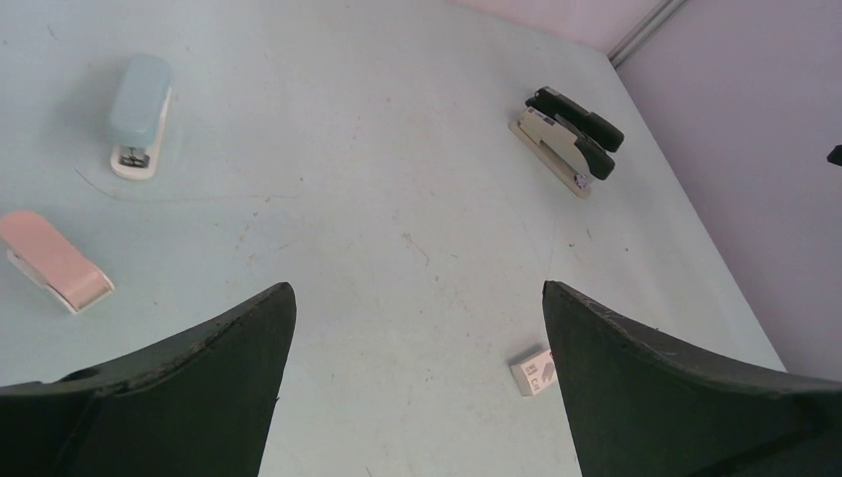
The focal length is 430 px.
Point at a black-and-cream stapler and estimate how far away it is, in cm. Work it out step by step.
Pixel: (571, 138)
Edge pixels: (545, 163), (591, 112)
Span in the image = √((591 - 545)² + (163 - 112)²) = 69 px
Actual span ≈ 10.1 cm
Depth = focal length · actual span / span in the image = 430 · 10.1 / 69 = 62.9 cm
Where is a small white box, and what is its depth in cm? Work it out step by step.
Pixel: (533, 373)
Edge pixels: (529, 357), (543, 389)
Span in the image = √((543 - 529)² + (389 - 357)²) = 35 px
Actual span ≈ 3.2 cm
Depth = focal length · actual span / span in the image = 430 · 3.2 / 35 = 39.3 cm
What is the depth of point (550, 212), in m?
0.560
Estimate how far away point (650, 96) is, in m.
0.872
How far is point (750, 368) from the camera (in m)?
0.075
